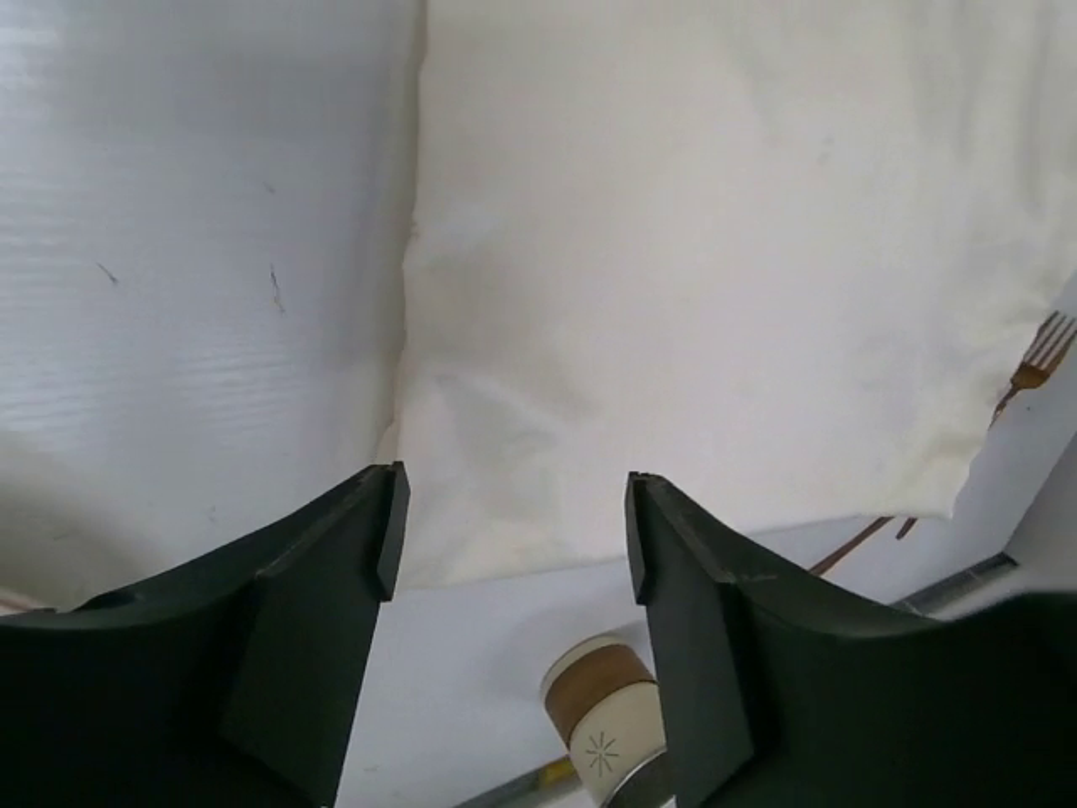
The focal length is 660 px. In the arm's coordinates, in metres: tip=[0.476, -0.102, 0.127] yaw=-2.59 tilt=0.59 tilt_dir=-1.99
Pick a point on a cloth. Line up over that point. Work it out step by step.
Cloth: at (742, 251)
Where the gripper would land: (374, 312)
Error right in the image: about 0.163 m
Error up in the image: about -0.002 m
Image right, in the arm's axes = (cos(yaw), sin(yaw)) = (cos(-2.59), sin(-2.59)) = (-0.852, -0.524)
Image up, in the arm's axes = (-sin(yaw), cos(yaw)) = (0.524, -0.852)
Move = error right * image right + error up * image up = 0.163 * (-0.852, -0.524) + (-0.002) * (0.524, -0.852) = (-0.140, -0.084) m
Goal = tip + move = (0.476, -0.102) + (-0.140, -0.084) = (0.336, -0.186) m
Distance to move = sqrt((-0.140)^2 + (-0.084)^2) = 0.163 m
Lined up to begin with (within 0.02 m)? 0.163 >= 0.02, so no
